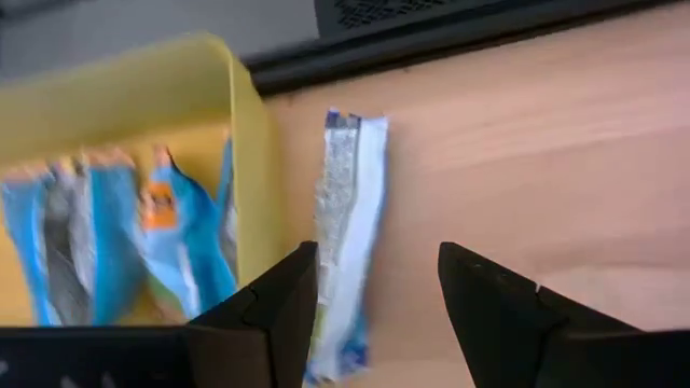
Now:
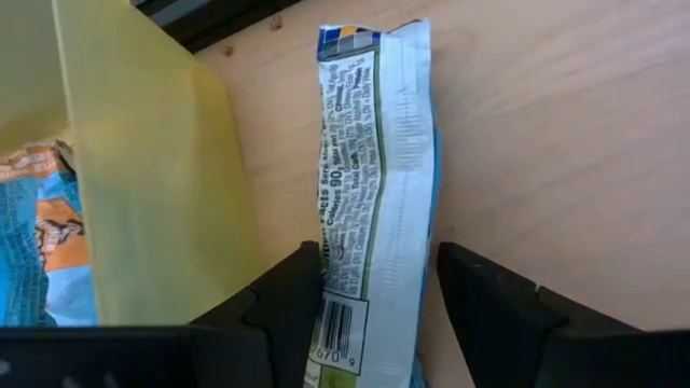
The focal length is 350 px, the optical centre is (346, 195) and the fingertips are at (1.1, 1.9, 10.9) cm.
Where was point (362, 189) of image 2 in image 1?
[342, 204]
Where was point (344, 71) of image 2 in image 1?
[339, 136]
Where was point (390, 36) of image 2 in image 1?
[367, 121]
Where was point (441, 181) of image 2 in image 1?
[383, 205]
